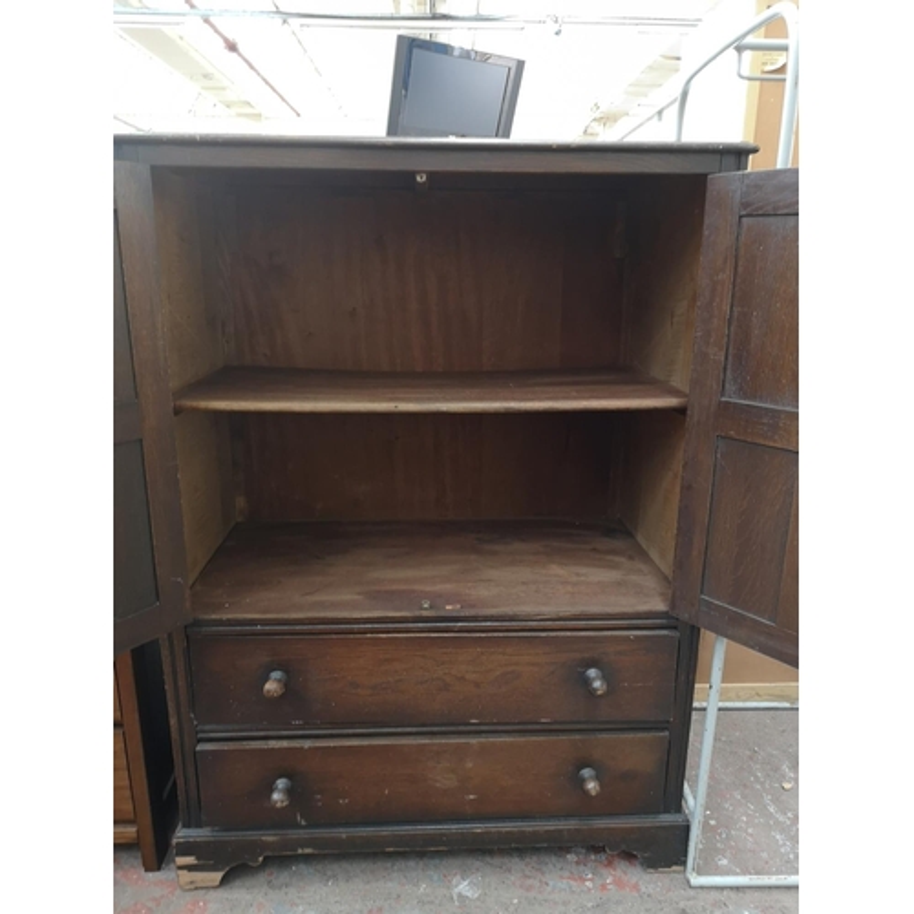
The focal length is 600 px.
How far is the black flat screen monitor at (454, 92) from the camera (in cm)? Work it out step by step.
Edges: (390, 86), (520, 86)
True span ≈ 26.0 cm
Span in pixels = 520 - 390 = 130 px
Depth = focal length * true span / span in pixels = 600 * 26.0 / 130 = 120.0 cm
